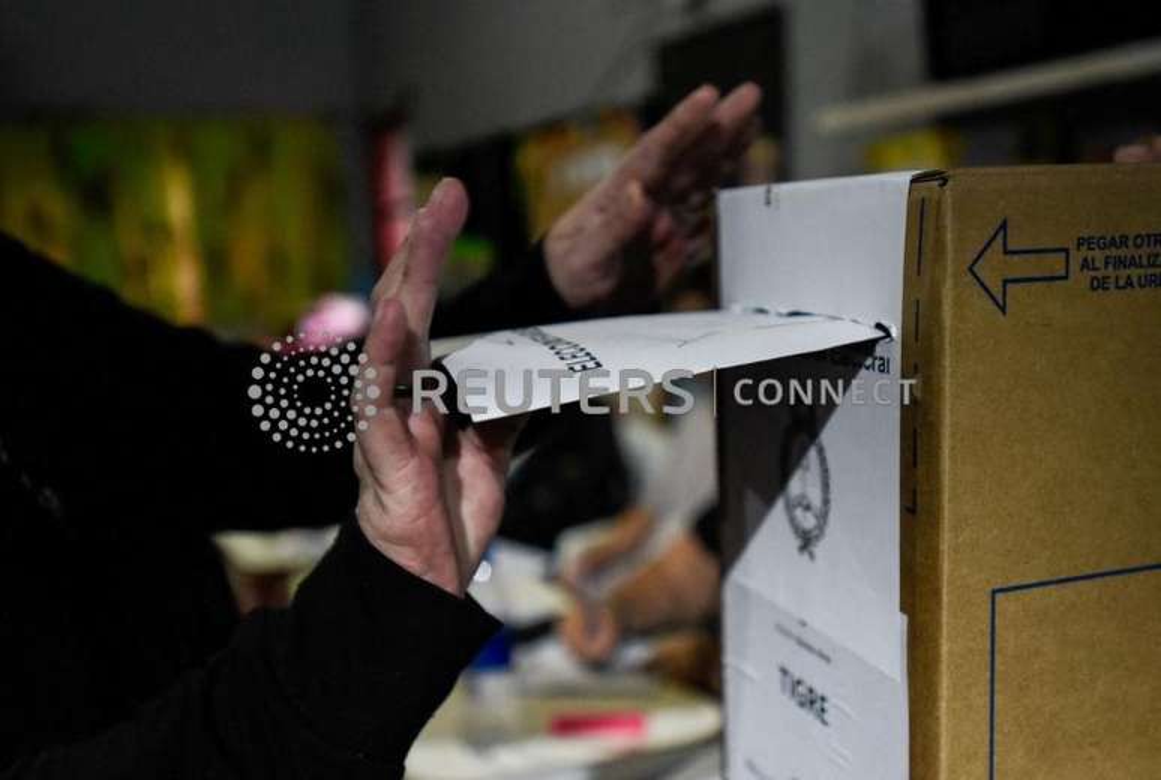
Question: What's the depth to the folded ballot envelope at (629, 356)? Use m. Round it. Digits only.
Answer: 0.73

